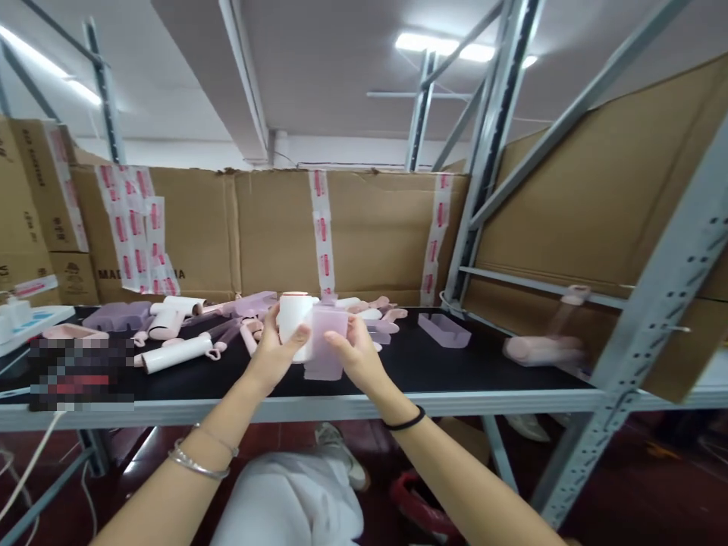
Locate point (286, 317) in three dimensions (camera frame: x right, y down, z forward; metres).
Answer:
(-0.095, 0.072, 0.283)

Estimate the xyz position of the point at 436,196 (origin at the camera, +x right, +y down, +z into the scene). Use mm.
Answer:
(181, -265, 707)

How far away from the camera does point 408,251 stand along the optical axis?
2.425ft

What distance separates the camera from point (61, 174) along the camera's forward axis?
386mm

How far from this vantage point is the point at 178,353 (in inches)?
12.44

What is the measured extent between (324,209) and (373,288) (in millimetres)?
330

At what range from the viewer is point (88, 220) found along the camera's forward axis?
43.4cm

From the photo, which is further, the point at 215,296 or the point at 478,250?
the point at 478,250

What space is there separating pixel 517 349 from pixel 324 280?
1.418 feet

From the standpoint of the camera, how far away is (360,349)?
0.289 metres

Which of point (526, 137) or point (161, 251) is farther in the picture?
point (526, 137)

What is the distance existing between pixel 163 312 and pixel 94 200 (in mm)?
399

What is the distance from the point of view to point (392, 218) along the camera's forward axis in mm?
683

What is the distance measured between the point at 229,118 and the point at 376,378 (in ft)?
7.451

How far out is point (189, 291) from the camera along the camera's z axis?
56.2cm

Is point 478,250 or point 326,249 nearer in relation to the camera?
point 326,249

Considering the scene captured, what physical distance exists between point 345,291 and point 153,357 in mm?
503

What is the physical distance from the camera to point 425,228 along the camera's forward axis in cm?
73.2

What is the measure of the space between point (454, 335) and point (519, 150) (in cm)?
55.8

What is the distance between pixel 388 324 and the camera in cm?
53.0

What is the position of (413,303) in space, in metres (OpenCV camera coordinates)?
(0.142, 0.124, 0.809)
